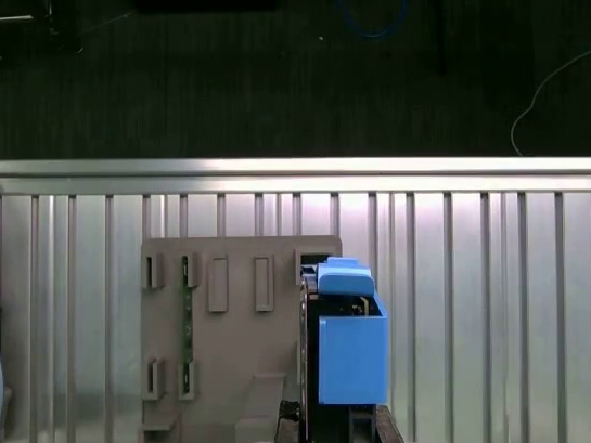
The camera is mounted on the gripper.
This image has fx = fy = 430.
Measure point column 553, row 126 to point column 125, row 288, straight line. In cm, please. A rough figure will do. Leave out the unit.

131

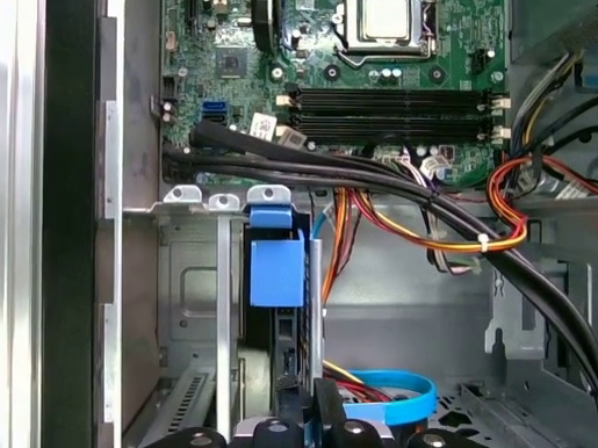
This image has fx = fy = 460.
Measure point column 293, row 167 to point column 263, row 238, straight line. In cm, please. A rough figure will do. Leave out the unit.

8

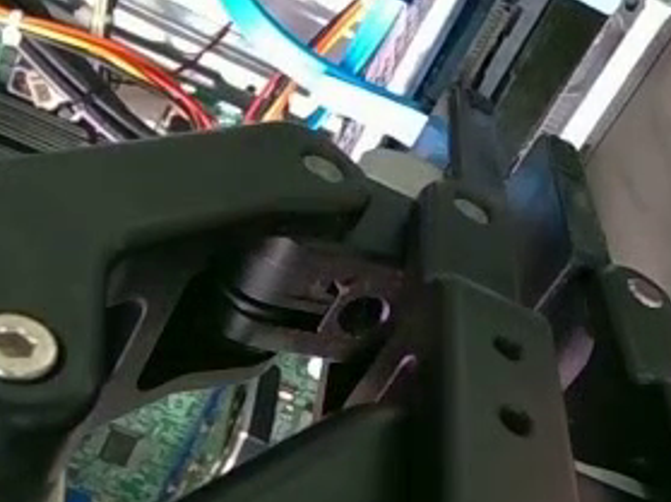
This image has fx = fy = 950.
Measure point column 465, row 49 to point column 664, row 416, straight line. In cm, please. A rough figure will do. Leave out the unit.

12

